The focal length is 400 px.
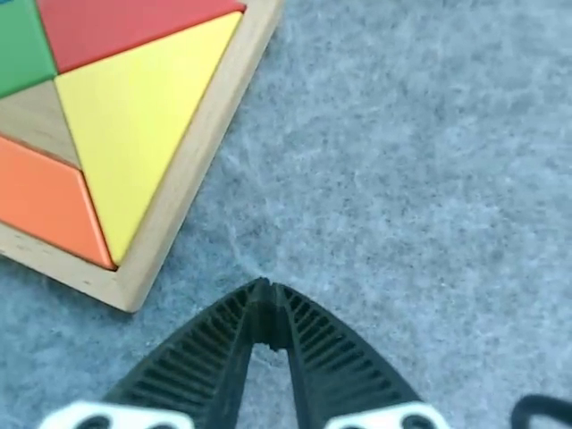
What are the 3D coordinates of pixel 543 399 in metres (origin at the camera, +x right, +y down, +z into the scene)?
(0.079, 0.059, 0.129)

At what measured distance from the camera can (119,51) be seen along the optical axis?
0.454 ft

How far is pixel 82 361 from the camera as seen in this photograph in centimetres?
13.3

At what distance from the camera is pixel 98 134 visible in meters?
0.134

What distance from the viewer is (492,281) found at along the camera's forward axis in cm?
13.6

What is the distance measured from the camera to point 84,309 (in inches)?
5.32

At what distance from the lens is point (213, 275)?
0.448ft

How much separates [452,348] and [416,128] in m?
0.076

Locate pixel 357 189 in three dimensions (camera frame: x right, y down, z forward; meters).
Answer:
(0.021, -0.009, 0.141)

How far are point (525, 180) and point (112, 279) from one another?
0.467 ft

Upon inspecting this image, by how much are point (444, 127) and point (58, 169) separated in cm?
13.2

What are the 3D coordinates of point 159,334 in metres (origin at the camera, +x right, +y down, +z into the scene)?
(-0.046, 0.040, 0.134)

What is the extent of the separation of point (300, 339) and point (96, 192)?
0.270ft

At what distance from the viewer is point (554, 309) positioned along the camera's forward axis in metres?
0.134

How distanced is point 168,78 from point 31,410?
11.8 cm

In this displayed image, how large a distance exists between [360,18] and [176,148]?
83 mm

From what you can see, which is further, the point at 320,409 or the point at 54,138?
the point at 54,138

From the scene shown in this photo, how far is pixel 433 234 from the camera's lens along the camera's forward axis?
13.8 centimetres

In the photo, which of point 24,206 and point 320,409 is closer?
point 320,409

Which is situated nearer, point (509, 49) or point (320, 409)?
point (320, 409)

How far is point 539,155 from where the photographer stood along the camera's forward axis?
5.59 inches
